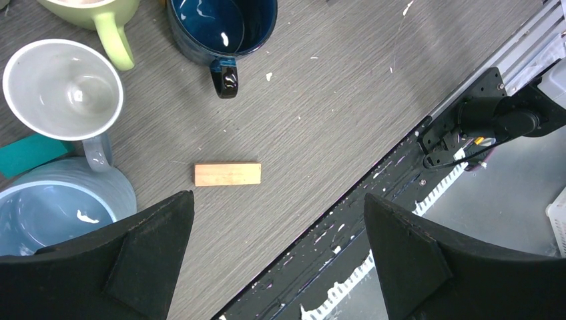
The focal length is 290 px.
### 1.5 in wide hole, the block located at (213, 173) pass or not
yes

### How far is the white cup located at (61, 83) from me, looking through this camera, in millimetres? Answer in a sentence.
The estimated depth of the white cup located at (61, 83) from the camera is 247 mm.

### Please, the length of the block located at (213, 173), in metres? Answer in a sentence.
Along its longest axis, the block located at (213, 173) measures 0.073 m.

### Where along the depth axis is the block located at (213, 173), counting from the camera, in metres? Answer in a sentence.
The depth of the block located at (213, 173) is 0.319 m.

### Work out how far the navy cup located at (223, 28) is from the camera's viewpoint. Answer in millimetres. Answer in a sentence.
The camera sees the navy cup located at (223, 28) at a depth of 309 mm.

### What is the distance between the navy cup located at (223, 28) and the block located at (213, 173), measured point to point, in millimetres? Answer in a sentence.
The block located at (213, 173) lies at a distance from the navy cup located at (223, 28) of about 158 mm.

